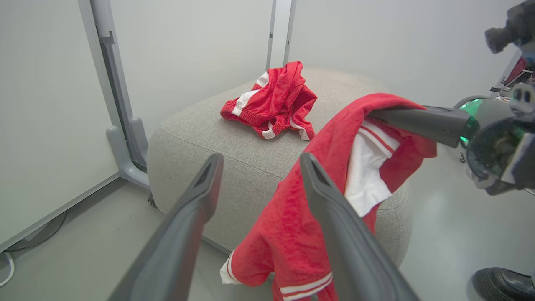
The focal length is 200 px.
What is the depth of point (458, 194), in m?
0.864
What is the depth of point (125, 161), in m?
0.674
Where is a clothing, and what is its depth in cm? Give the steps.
Location: (272, 108)
Edges: (235, 98), (314, 101)
Apparent size = √((314 − 235)² + (101 − 98)²) = 79 px
Actual size ≈ 14.8 cm
Depth = focal length × actual size / apparent size = 200 × 14.8 / 79 = 37.5 cm
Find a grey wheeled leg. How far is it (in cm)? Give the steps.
Location: (131, 172)
Edges: (107, 128), (140, 184)
Apparent size = √((140 − 107)² + (184 − 128)²) = 65 px
Actual size ≈ 20.1 cm
Depth = focal length × actual size / apparent size = 200 × 20.1 / 65 = 61.8 cm
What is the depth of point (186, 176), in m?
0.402
